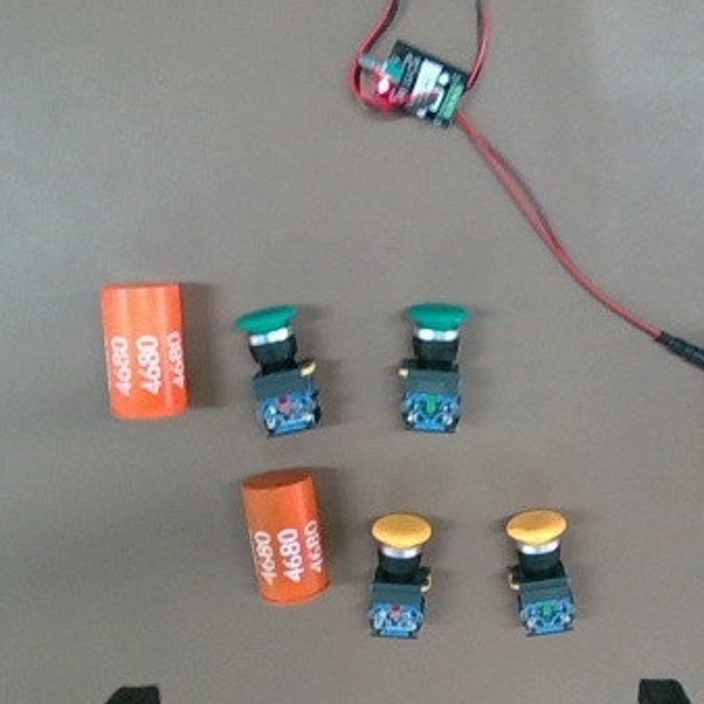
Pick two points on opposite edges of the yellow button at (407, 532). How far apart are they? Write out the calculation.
Real size ~ 3.8 cm
Edge pixels: (371, 532), (430, 532)
Size in pixels = 430 - 371 = 59 px
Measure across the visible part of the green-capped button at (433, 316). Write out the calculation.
Real size ~ 3.5 cm
Edge pixels: (411, 316), (467, 316)
Size in pixels = 467 - 411 = 56 px
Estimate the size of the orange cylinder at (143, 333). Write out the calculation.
Real size ~ 8.1 cm
Edge pixels: (140, 285), (150, 418)
Size in pixels = sqrt((150 - 140)**2 + (418 - 285)**2) = 133 px
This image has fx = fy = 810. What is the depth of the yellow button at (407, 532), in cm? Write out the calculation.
Distance from the camera = focal length * real size / size in pixels = 810 * 3.8 / 59 = 52.2 cm
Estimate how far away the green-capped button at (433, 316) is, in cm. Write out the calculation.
Distance from the camera = focal length * real size / size in pixels = 810 * 3.5 / 56 = 50.6 cm
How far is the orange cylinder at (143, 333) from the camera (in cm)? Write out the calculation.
Distance from the camera = focal length * real size / size in pixels = 810 * 8.1 / 133 = 49.3 cm
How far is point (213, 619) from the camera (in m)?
0.569
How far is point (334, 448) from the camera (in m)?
0.545
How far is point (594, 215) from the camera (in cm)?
50.9
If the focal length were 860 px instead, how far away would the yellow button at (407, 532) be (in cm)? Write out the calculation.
Distance from the camera = focal length * real size / size in pixels = 860 * 3.8 / 59 = 55.4 cm
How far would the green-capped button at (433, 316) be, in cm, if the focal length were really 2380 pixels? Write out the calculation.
Distance from the camera = focal length * real size / size in pixels = 2380 * 3.5 / 56 = 148.8 cm
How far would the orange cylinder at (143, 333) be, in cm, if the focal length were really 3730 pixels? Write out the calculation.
Distance from the camera = focal length * real size / size in pixels = 3730 * 8.1 / 133 = 227.2 cm
